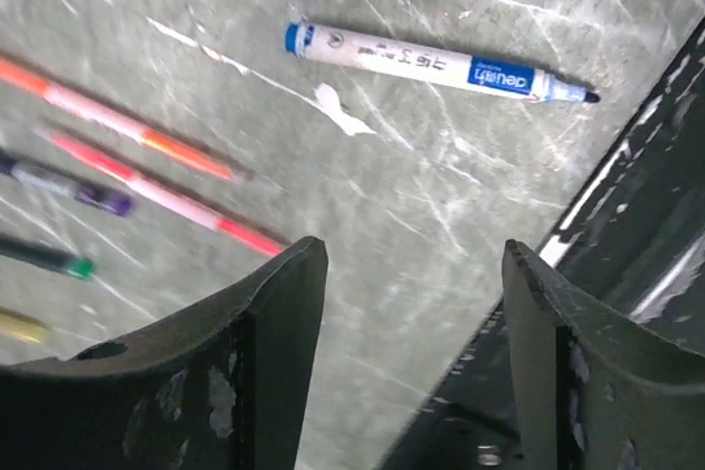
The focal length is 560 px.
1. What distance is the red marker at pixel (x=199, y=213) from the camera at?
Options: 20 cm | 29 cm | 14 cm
29 cm
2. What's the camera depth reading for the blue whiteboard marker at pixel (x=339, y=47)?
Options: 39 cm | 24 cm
24 cm
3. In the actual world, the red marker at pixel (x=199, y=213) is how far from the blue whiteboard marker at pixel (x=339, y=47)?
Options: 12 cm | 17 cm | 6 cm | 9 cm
12 cm
